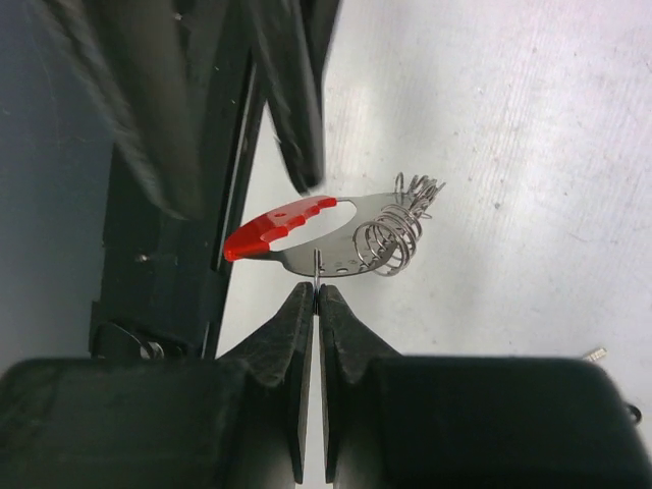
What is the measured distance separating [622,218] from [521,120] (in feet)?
0.362

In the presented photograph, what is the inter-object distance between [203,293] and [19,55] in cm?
33.2

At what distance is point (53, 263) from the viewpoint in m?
0.467

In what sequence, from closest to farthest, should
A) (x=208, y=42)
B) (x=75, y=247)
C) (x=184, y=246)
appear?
(x=208, y=42) → (x=184, y=246) → (x=75, y=247)

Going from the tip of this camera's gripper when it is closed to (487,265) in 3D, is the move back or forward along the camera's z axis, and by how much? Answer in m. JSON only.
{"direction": "forward", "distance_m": 0.194}

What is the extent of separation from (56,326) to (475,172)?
0.499 metres

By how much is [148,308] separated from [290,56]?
42.3 cm

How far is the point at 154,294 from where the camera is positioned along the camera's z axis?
0.435 m

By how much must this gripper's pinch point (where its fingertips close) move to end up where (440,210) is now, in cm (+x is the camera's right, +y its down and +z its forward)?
(10.4, -4.7, 19.7)

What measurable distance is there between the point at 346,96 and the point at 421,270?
0.168 metres

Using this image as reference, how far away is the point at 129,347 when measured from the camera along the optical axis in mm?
446

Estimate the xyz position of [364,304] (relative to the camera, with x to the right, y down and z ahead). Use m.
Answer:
(0.038, 0.057, 0.376)

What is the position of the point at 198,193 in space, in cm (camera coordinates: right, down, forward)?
(-2.8, -1.1, 8.9)

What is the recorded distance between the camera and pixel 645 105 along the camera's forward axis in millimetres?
297

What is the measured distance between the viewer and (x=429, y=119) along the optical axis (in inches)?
13.31

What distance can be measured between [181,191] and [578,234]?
1.099 ft

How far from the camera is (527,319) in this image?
1.119 feet

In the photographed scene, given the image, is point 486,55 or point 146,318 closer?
point 486,55

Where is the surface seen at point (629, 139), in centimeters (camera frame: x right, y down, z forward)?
(23.3, -8.0, 30.3)

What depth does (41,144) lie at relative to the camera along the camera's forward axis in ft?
1.463

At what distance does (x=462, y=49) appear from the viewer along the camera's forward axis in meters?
0.324

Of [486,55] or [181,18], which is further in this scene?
[181,18]

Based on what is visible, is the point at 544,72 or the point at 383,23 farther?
the point at 383,23

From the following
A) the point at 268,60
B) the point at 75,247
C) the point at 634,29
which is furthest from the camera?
the point at 75,247

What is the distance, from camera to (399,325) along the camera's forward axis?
0.370m

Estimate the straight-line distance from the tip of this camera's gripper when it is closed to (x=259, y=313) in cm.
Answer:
27.0

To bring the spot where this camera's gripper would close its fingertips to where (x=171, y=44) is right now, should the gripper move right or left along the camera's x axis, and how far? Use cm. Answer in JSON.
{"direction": "left", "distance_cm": 3.1}
